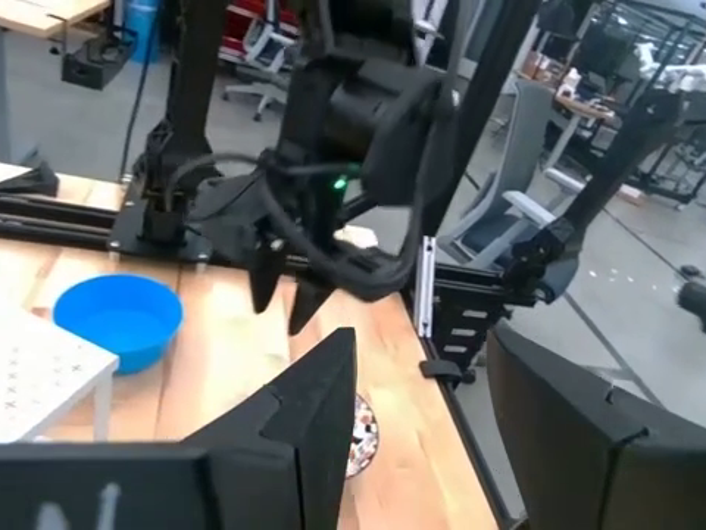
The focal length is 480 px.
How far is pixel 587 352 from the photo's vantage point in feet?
7.920

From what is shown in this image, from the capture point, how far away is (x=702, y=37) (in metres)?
4.152

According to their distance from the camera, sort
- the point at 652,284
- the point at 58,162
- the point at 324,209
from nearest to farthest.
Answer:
1. the point at 324,209
2. the point at 58,162
3. the point at 652,284

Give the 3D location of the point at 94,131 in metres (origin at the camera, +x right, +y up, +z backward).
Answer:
(-1.372, 0.710, -2.618)

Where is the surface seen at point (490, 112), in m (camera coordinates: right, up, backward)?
(0.179, 0.198, -0.610)

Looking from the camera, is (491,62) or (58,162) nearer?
(491,62)

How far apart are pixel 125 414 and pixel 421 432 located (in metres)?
0.313

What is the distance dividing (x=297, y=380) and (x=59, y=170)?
99.46 inches

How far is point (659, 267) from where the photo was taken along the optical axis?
390.4 centimetres

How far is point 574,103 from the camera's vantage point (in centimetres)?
419.4

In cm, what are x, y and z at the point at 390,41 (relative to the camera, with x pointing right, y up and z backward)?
(2.4, 14.3, -30.5)

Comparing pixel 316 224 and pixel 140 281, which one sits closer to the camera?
pixel 316 224

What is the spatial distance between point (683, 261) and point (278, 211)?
16.480 ft

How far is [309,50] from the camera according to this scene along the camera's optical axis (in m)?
0.298

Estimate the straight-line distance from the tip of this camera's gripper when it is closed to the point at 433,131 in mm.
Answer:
195

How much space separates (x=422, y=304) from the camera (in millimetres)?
715

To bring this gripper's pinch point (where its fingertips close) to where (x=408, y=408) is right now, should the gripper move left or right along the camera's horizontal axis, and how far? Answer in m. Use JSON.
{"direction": "right", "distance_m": 0.051}

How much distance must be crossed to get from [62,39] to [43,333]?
1687 mm

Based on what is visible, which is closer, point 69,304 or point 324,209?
point 324,209

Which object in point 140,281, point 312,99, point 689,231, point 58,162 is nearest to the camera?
point 312,99

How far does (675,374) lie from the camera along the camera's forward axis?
2.512 m

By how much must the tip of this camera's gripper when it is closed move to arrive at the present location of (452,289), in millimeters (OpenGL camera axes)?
(153, -21, -693)

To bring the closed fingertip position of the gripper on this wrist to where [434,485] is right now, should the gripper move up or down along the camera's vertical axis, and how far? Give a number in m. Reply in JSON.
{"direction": "down", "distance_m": 0.212}

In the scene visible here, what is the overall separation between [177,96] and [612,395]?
0.568 m

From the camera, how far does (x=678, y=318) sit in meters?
3.158

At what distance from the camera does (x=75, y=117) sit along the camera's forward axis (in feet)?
8.837

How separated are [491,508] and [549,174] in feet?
6.284
